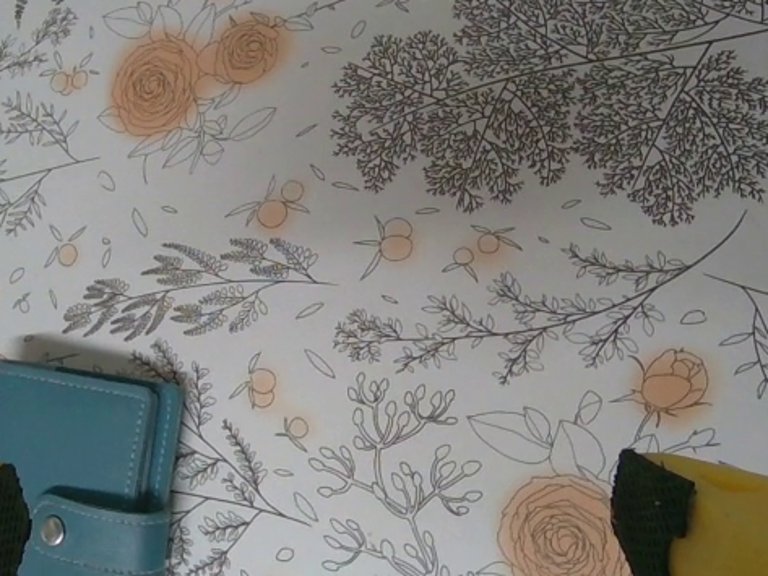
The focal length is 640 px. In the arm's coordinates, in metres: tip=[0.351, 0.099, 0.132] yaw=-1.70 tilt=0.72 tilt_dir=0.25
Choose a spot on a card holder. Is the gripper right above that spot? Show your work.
Card holder: at (88, 440)
Spot straight below the gripper: (432, 432)
Error right in the image ≈ -0.119 m
Error up in the image ≈ -0.002 m
Image right, in the arm's axes = (cos(yaw), sin(yaw)) = (cos(-1.70), sin(-1.70)) = (-0.129, -0.992)
Image up, in the arm's axes = (-sin(yaw), cos(yaw)) = (0.992, -0.129)
Move = error right × image right + error up × image up = -0.119 × (-0.129, -0.992) + (-0.002) × (0.992, -0.129) = (0.013, 0.118) m
New position = tip + move = (0.351, 0.099) + (0.013, 0.118) = (0.364, 0.217) m
Distance to move = √(0.013² + 0.118²) = 0.119 m
Lined up (within 0.02 m)? 0.119 ≥ 0.02, so no
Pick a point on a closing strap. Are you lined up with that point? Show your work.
Closing strap: at (81, 534)
Spot straight below the gripper: (432, 432)
Error right in the image ≈ -0.117 m
Error up in the image ≈ -0.032 m
Image right, in the arm's axes = (cos(yaw), sin(yaw)) = (cos(-1.70), sin(-1.70)) = (-0.129, -0.992)
Image up, in the arm's axes = (-sin(yaw), cos(yaw)) = (0.992, -0.129)
Move = error right × image right + error up × image up = -0.117 × (-0.129, -0.992) + (-0.032) × (0.992, -0.129) = (-0.017, 0.120) m
New position = tip + move = (0.351, 0.099) + (-0.017, 0.120) = (0.334, 0.219) m
Distance to move = √((-0.017)² + 0.120²) = 0.121 m
Lined up (within 0.02 m)? 0.121 ≥ 0.02, so no
